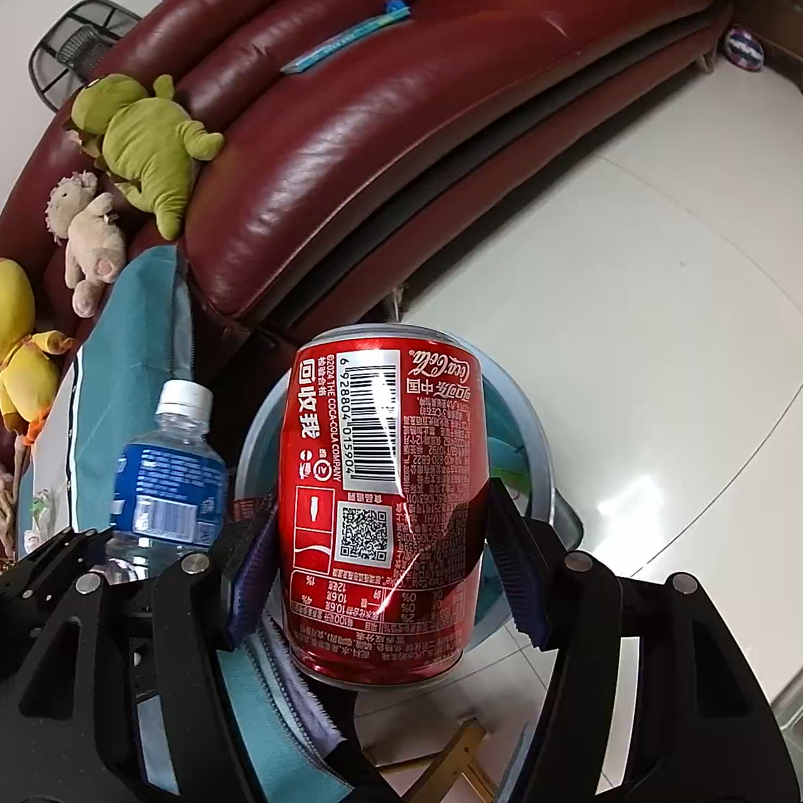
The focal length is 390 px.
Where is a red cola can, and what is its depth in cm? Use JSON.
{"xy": [385, 444], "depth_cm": 9.0}
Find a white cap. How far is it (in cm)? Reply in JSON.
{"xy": [189, 398], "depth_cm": 19.3}
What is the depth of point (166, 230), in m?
0.592
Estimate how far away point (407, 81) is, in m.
0.420
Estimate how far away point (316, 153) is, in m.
0.451
